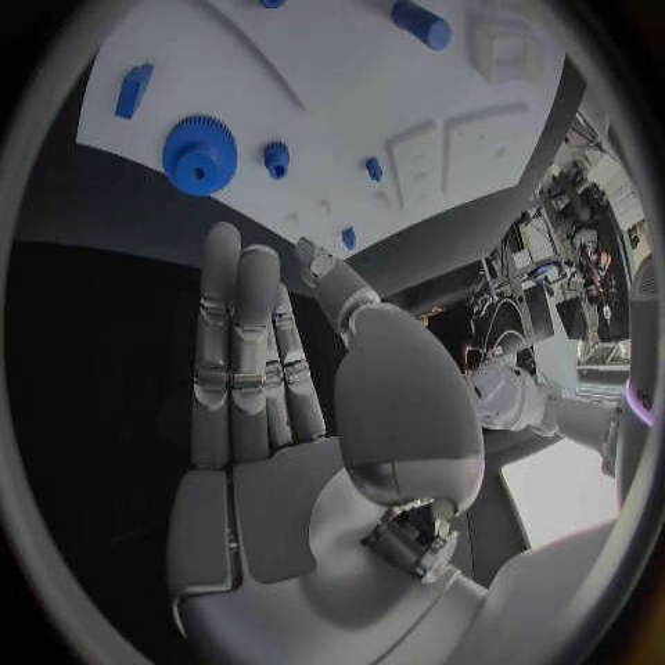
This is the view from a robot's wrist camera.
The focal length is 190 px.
Q1. Locate a gear and estimate the distance from the camera (centimetres). Not visible? Then just say "absent".
A1. (200,153), 8.8 cm

Q2. what is distance of pixel (280,250) to the camera
A2. It's about 27.9 cm away.

